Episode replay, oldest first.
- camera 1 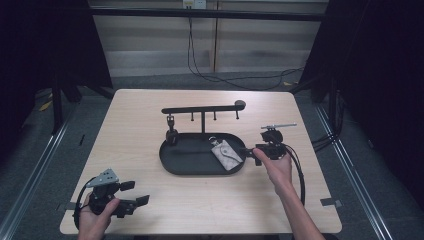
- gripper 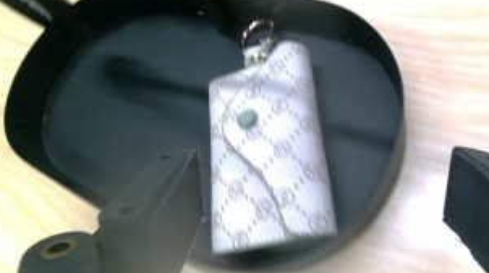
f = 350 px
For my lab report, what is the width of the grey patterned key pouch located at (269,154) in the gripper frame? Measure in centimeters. 5.9 centimeters
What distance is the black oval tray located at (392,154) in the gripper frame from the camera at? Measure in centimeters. 14.8 centimeters
